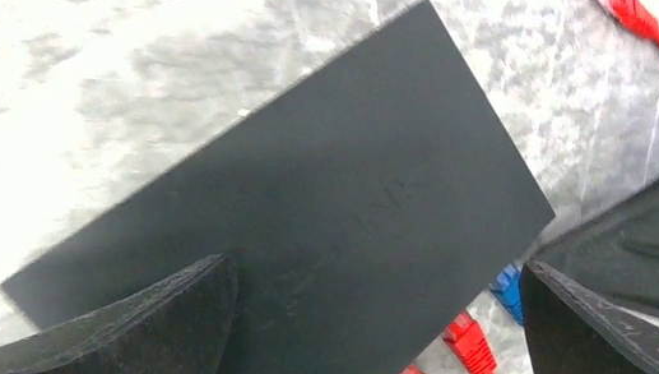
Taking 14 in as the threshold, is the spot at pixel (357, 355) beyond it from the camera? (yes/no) No.
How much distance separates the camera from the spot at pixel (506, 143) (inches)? About 8.1 in.
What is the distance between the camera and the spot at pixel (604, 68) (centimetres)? About 25.7 cm.
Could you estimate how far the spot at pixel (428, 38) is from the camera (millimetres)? About 199 mm.
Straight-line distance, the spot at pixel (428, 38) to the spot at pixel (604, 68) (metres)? About 0.114 m.
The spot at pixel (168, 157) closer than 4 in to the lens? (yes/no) No.
